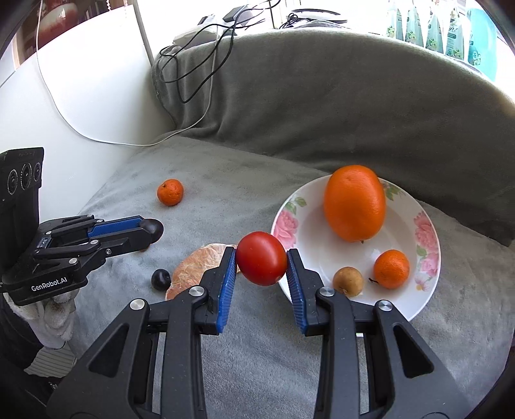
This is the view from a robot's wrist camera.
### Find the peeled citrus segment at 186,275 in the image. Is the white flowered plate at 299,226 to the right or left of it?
right

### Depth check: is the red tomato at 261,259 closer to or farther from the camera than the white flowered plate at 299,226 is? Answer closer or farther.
closer

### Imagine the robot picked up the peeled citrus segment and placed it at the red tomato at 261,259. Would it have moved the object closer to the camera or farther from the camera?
closer

